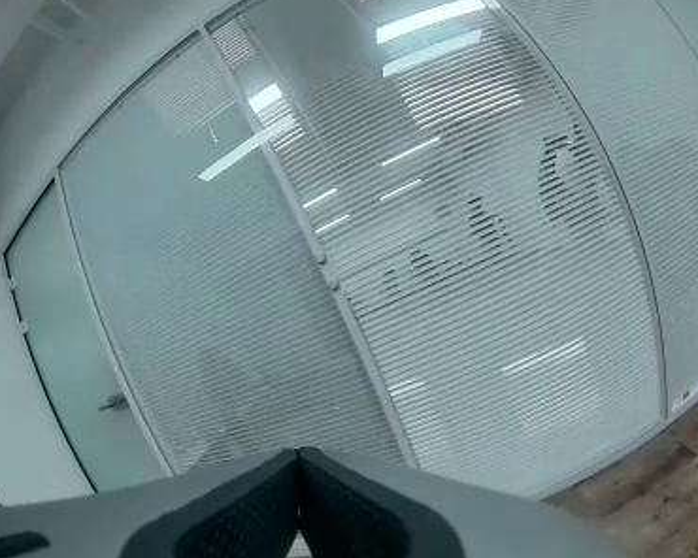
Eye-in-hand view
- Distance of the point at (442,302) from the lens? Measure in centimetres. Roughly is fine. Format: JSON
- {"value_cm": 95}
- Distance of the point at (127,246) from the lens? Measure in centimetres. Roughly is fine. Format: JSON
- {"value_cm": 107}
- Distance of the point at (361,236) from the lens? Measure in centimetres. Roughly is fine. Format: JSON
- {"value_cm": 98}
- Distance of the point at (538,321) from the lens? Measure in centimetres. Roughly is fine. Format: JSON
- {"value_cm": 91}
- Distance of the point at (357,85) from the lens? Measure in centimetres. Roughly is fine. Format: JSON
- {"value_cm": 97}
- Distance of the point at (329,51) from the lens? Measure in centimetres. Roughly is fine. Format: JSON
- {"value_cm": 98}
